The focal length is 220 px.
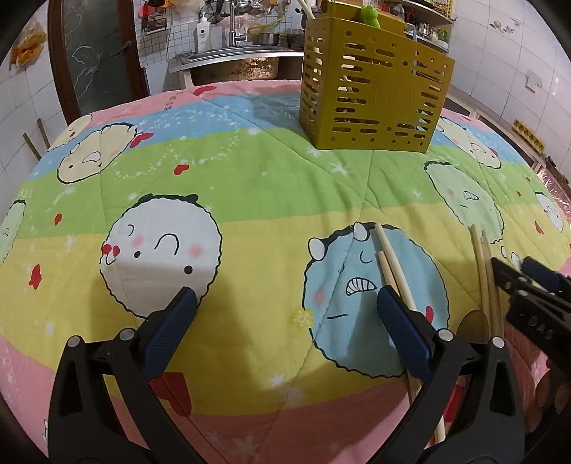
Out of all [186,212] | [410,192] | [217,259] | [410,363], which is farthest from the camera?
[410,192]

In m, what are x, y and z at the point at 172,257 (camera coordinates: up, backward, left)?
(-0.019, -0.122, 0.069)

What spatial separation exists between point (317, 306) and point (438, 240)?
0.107 m

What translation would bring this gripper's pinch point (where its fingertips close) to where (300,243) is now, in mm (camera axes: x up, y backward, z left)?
(25, -3, -9)

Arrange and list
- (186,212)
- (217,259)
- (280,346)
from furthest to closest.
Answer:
(186,212) > (217,259) > (280,346)

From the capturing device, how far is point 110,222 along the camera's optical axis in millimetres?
134

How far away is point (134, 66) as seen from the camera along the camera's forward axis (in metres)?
0.832

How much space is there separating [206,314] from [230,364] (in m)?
0.029

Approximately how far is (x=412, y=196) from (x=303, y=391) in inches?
6.43

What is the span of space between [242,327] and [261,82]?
0.365 meters

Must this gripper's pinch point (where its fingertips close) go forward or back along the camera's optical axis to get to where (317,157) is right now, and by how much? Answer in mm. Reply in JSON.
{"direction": "forward", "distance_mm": 58}

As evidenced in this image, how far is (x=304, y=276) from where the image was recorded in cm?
12.0

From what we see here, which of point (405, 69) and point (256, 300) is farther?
point (405, 69)

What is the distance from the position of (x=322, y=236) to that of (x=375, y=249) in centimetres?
3.5

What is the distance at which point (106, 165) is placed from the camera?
0.178 meters

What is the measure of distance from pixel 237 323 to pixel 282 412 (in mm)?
51

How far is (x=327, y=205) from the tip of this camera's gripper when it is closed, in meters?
0.063

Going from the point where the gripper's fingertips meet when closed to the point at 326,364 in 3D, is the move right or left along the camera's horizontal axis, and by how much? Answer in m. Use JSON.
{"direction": "right", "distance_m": 0.020}

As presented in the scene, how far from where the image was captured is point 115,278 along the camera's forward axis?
0.108m

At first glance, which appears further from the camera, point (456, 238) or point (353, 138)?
point (353, 138)

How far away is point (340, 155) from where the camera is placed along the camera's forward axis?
0.195 m

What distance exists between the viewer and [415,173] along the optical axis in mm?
185

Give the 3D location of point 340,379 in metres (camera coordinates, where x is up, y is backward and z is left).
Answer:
(-0.073, -0.085, -0.026)

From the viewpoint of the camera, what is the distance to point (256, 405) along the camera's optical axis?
0.076m

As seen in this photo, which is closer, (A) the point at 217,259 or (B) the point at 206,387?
(B) the point at 206,387

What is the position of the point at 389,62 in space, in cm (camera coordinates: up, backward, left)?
(14.5, -13.8, -9.2)

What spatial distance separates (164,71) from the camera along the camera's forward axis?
0.966 metres
